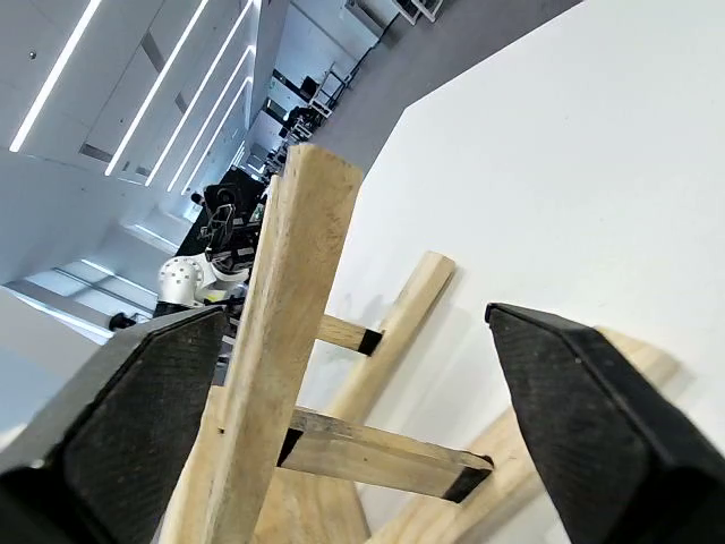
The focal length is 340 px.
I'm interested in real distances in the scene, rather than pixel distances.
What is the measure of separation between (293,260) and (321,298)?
1.5cm

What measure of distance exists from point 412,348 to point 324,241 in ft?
0.883

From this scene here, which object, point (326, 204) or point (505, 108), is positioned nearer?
point (326, 204)

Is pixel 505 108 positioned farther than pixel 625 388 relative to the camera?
Yes

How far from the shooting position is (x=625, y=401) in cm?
5.5

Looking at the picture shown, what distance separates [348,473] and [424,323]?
0.659 feet

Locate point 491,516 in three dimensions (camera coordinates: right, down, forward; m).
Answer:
(0.074, 0.126, 0.194)

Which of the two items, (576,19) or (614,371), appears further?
(576,19)

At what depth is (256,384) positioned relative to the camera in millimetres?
112

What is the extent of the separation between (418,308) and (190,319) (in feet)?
0.976

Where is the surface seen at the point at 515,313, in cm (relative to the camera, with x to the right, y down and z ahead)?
(4.0, 0.5, 8.8)

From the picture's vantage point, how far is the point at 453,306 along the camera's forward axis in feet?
1.094

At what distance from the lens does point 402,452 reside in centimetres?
18.7

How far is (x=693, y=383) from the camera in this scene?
0.161 m

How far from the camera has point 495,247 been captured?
322mm

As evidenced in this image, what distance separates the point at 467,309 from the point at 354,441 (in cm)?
18.1

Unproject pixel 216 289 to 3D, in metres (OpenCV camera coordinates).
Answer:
(-0.201, -0.005, 0.484)

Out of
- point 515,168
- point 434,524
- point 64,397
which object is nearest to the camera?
point 64,397

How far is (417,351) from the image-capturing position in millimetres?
349

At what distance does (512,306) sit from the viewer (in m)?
0.095

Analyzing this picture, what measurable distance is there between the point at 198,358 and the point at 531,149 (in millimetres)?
372

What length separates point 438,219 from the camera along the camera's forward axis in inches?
17.10

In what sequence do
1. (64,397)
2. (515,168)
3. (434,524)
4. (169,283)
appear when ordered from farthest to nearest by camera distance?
(169,283) > (515,168) > (434,524) > (64,397)
